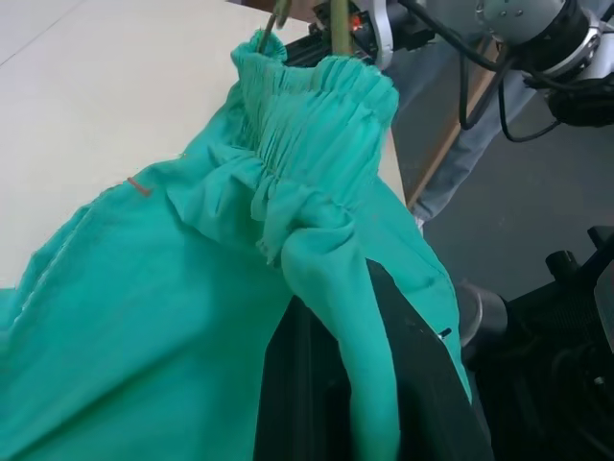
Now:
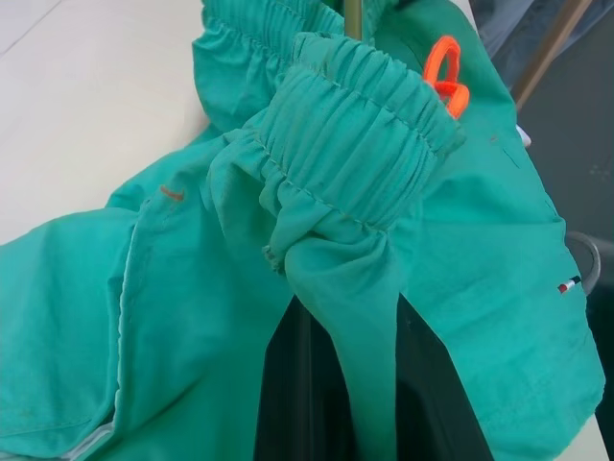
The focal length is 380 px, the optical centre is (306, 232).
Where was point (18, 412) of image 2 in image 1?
out of view
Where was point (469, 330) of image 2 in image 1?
hidden
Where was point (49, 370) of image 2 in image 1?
out of view
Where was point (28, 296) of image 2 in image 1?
out of view
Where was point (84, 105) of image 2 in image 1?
[31, 161]
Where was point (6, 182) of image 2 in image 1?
out of view
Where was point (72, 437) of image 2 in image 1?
out of view
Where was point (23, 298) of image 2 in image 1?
out of view
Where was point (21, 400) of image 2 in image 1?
out of view
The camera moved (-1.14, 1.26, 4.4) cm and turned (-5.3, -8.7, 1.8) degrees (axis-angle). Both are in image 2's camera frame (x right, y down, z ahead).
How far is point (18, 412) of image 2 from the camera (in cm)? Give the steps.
Same point in image 1: out of view, so can't triangulate
Estimated depth: about 12.3 cm
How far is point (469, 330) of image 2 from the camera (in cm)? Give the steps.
Same point in image 1: hidden, so can't triangulate
Estimated depth: about 11.8 cm
